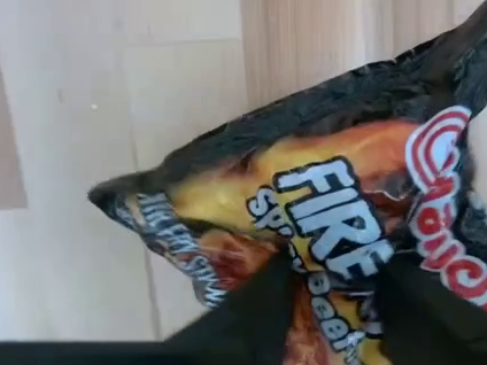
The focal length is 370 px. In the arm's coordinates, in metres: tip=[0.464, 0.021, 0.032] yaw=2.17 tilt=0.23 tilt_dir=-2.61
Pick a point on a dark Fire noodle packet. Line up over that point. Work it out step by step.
Dark Fire noodle packet: pixel (361, 237)
Going straight down, the gripper lands at: (334, 270)
Error right in the image ≈ 0.004 m
Error up in the image ≈ 0.013 m
Image right, in the arm's axes = (cos(yaw), sin(yaw)) = (cos(2.17), sin(2.17)) = (-0.564, 0.826)
Image up, in the arm's axes = (-sin(yaw), cos(yaw)) = (-0.826, -0.564)
Move = error right · image right + error up · image up = 0.004 · (-0.564, 0.826) + 0.013 · (-0.826, -0.564) = (-0.013, -0.004) m
Goal = tip + move = (0.464, 0.021) + (-0.013, -0.004) = (0.451, 0.017) m
Distance to move = √((-0.013)² + (-0.004)²) = 0.014 m
Lined up to begin with (within 0.02 m)? 0.014 < 0.02, so yes
